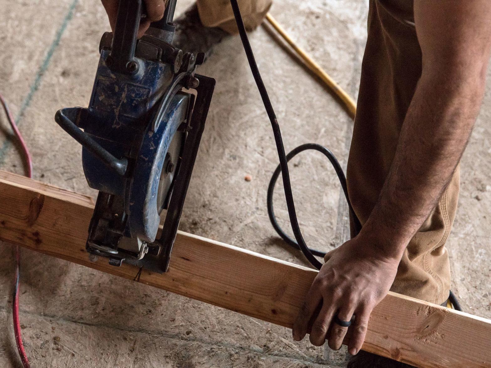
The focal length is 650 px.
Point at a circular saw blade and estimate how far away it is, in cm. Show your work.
Location: (169, 170)
Endpoints: (158, 213), (179, 132)
Apparent size = √((179 − 158)² + (213 − 132)²) = 84 px
Physical size ≈ 12.7 cm
Distance from the camera = focal length × physical size / apparent size = 650 × 12.7 / 84 = 98.3 cm
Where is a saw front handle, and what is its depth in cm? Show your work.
Location: (89, 140)
Endpoints: (56, 111), (124, 173)
Apparent size = √((124 − 56)² + (173 − 111)²) = 92 px
Physical size ≈ 11.8 cm
Distance from the camera = focal length × physical size / apparent size = 650 × 11.8 / 92 = 83.4 cm
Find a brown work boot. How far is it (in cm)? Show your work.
Location: (196, 33)
Endpoints: (174, 21), (216, 44)
Apparent size = √((216 − 174)² + (44 − 21)²) = 48 px
Physical size ≈ 11.7 cm
Distance from the camera = focal length × physical size / apparent size = 650 × 11.7 / 48 = 158.4 cm
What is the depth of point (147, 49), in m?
0.875
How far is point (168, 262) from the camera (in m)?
1.015
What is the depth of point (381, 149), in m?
1.089
